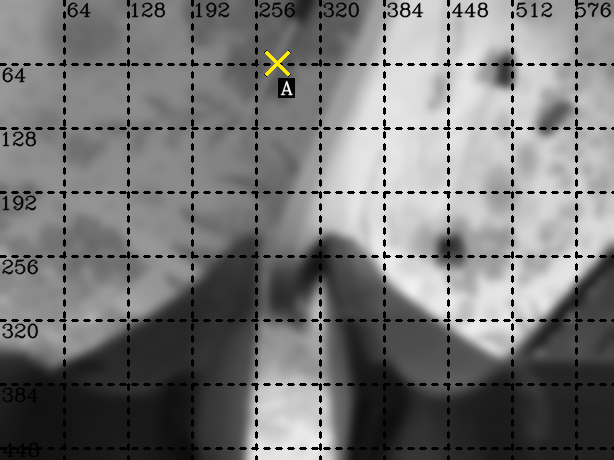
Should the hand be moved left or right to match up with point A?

left

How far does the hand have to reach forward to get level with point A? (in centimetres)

21.9

